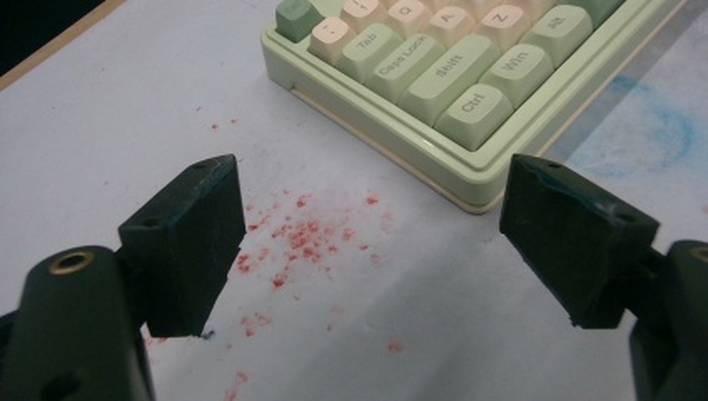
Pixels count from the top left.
[INFO] the Ctrl key at column 480, row 111 breadth (m): 0.02
